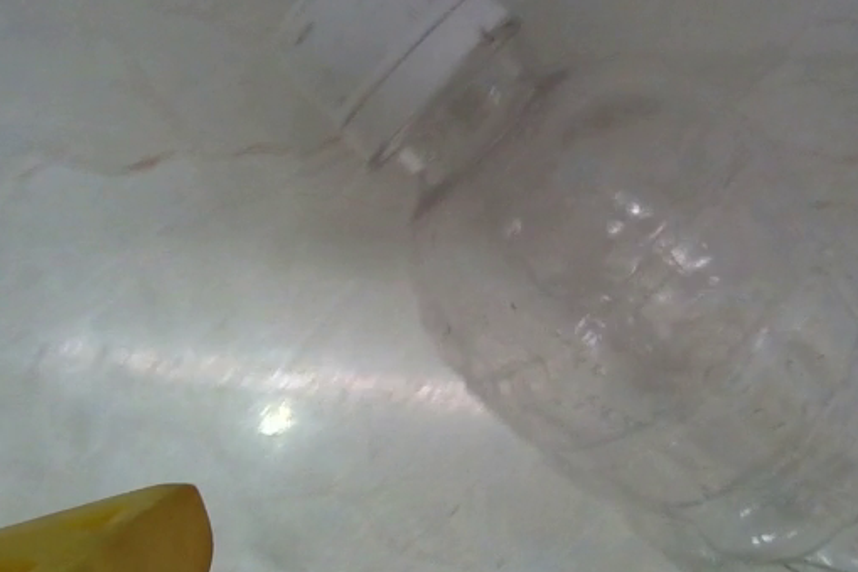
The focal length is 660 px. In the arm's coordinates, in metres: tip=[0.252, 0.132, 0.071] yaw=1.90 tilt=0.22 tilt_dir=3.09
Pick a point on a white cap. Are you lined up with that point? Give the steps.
White cap: at (386, 31)
Going straight down, the gripper lands at: (513, 360)
Gap right in the image ≈ -0.023 m
Gap up in the image ≈ 0.070 m
Image right, in the arm's axes = (cos(yaw), sin(yaw)) = (cos(1.90), sin(1.90)) = (-0.323, 0.946)
Image up, in the arm's axes = (-sin(yaw), cos(yaw)) = (-0.946, -0.323)
Move = gap right · image right + gap up · image up = -0.023 · (-0.323, 0.946) + 0.070 · (-0.946, -0.323) = (-0.059, -0.044) m
Goal = tip + move = (0.252, 0.132) + (-0.059, -0.044) = (0.193, 0.088) m
Length of the move = √((-0.059)² + (-0.044)²) = 0.074 m
Lined up (within 0.02 m)? 0.074 ≥ 0.02, so no
